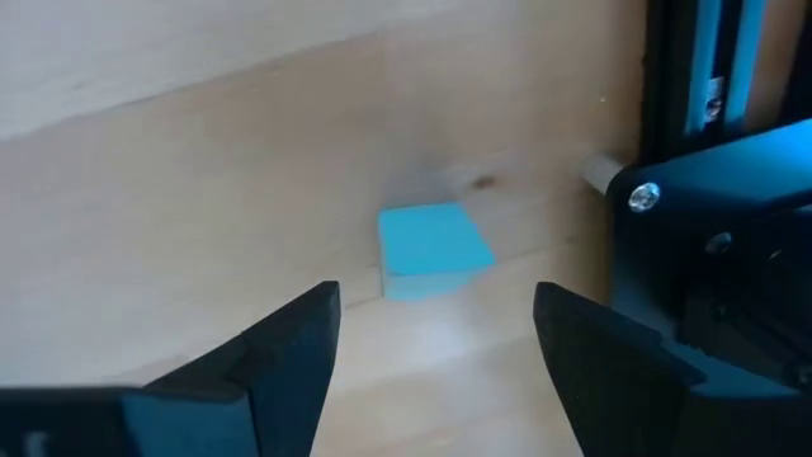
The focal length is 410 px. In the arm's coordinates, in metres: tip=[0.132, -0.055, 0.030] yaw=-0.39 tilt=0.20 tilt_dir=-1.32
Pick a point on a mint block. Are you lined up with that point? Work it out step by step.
Mint block: at (430, 250)
Spot straight below the gripper: (428, 245)
Offset right in the picture ≈ 0.000 m
Offset up in the picture ≈ 0.000 m
Picture right, in the arm's axes = (cos(yaw), sin(yaw)) = (cos(-0.39), sin(-0.39)) = (0.925, -0.380)
Picture up, in the arm's axes = (-sin(yaw), cos(yaw)) = (0.380, 0.925)
Move = offset right * picture right + offset up * picture up = 0.000 * (0.925, -0.380) + 0.000 * (0.380, 0.925) = (0.000, 0.000) m
Target = tip + move = (0.132, -0.055) + (0.000, 0.000) = (0.132, -0.055) m
Distance to move = sqrt(0.000^2 + 0.000^2) = 0.000 m
Lined up (within 0.02 m)? 0.000 < 0.02, so yes
